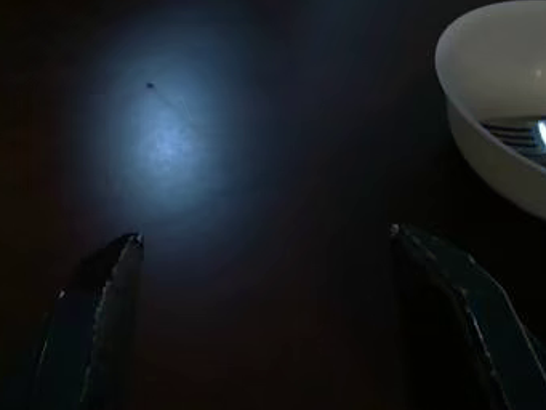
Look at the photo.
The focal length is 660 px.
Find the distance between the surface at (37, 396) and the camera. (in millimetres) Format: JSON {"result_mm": 70}
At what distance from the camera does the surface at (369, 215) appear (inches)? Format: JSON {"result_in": 11.8}
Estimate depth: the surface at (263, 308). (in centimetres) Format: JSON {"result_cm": 26.3}
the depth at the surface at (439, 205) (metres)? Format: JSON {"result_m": 0.307}
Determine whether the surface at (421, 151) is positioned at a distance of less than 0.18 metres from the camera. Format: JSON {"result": false}
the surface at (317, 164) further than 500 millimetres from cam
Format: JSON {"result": false}
